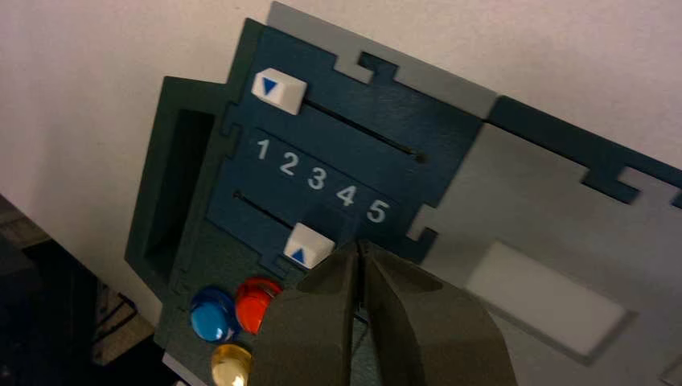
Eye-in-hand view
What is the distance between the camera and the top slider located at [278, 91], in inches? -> about 5.2 in
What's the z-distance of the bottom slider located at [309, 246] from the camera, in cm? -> about 14.3 cm
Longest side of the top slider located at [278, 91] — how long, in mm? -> about 20 mm
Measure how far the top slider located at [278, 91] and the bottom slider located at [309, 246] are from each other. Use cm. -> about 6.4 cm
